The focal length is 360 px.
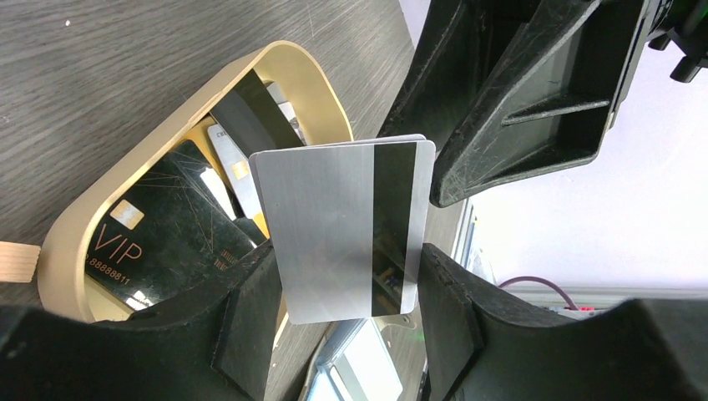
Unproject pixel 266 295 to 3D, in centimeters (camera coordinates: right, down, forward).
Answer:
(-2.8, 3.0, 11.6)

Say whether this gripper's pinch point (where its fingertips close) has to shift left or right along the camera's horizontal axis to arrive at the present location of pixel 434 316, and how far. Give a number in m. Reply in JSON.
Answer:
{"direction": "right", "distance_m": 0.026}

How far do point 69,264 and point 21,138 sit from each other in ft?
0.203

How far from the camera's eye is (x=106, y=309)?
0.478 ft

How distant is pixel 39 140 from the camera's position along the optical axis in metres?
0.139

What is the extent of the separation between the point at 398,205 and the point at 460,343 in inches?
1.93

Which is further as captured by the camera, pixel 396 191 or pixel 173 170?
pixel 173 170

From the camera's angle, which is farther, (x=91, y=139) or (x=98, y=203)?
(x=91, y=139)

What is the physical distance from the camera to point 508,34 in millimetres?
155

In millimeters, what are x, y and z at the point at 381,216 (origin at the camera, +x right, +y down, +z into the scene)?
(9, 5, 121)

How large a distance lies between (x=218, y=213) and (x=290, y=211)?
85mm

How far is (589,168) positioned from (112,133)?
25.09 inches

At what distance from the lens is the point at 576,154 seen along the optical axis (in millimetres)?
148

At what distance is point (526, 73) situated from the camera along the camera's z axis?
11.5 centimetres

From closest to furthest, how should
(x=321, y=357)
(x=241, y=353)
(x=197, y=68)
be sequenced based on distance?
(x=241, y=353)
(x=197, y=68)
(x=321, y=357)

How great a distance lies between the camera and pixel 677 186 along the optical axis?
0.541 meters

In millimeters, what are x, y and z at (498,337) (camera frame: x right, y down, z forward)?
(25, 23, 62)

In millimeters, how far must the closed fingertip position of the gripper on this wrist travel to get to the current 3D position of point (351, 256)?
18

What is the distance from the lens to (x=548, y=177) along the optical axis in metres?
0.611

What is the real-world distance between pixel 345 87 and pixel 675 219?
1.932 ft

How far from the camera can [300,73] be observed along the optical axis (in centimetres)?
23.3

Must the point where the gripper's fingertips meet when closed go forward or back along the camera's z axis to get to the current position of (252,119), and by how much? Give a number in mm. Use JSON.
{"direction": "forward", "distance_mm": 65}

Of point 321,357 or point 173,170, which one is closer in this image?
point 173,170

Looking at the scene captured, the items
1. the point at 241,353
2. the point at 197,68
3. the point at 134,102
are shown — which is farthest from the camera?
the point at 197,68

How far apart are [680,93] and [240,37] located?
0.551m

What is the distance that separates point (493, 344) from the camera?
0.208ft

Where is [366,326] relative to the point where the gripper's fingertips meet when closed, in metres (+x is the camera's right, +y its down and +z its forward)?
(0.013, 0.081, 0.139)
